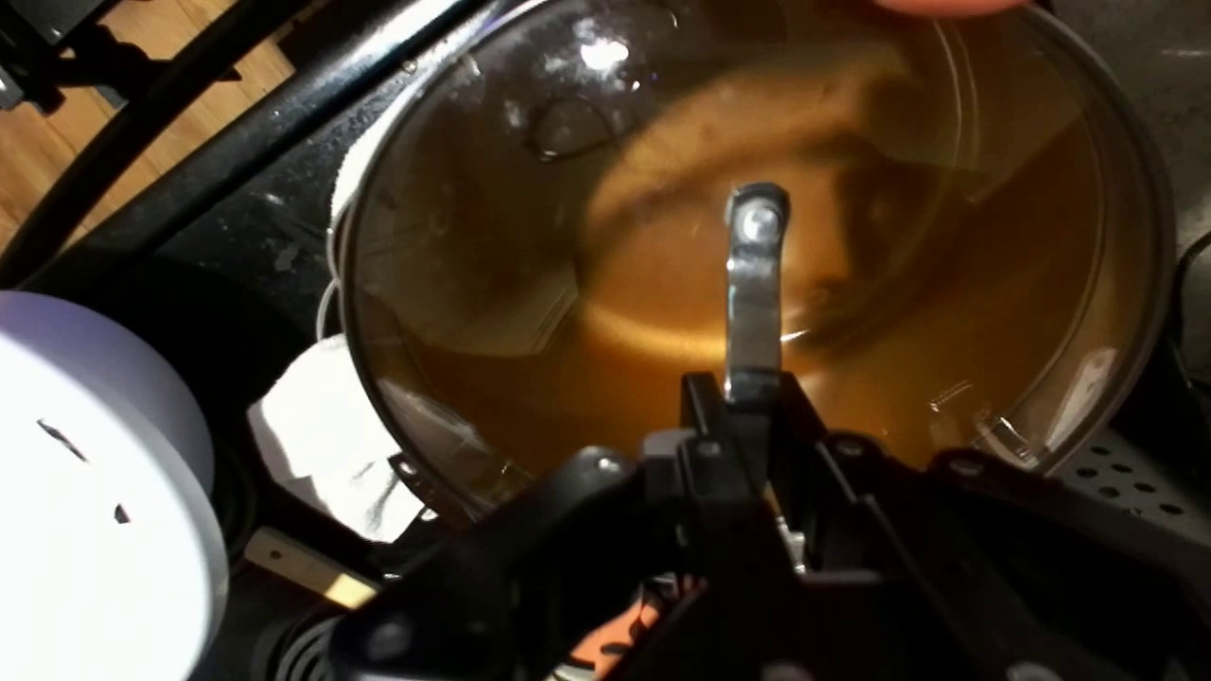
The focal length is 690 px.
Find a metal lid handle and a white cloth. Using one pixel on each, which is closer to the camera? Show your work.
Metal lid handle: at (753, 285), depth: about 16.0 cm
White cloth: at (326, 429), depth: about 38.3 cm
Compare the depths: 16.0 < 38.3
Closer to the camera: metal lid handle
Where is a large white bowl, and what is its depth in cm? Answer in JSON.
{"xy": [86, 512], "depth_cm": 46.6}
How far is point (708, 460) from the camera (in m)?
0.12
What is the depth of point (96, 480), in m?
0.46
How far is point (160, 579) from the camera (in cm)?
33.7
